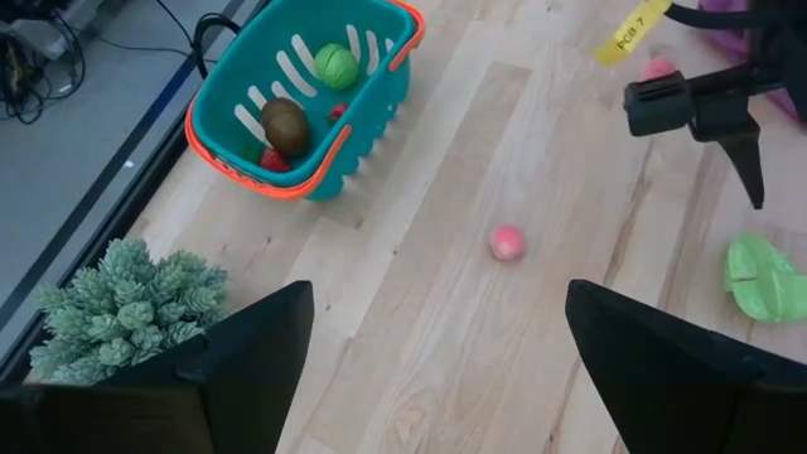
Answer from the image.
Query: If objects in the photo were listed from top to bottom, which of the green ball at (x=334, y=61) or the pink-red ball at (x=508, y=244) would come earlier?
Options: the pink-red ball | the green ball
Result: the green ball
Query: In a horizontally flipped copy of this image, which side of the green ball at (x=334, y=61) would the pink-red ball at (x=508, y=244) be on, right or left?
Options: left | right
Result: left
Query: Were the pink-red ball at (x=508, y=244) and the green ball at (x=334, y=61) swapped, would the camera then see the green ball at (x=334, y=61) to the left or right of the pink-red ball at (x=508, y=244)?
Options: left | right
Result: right
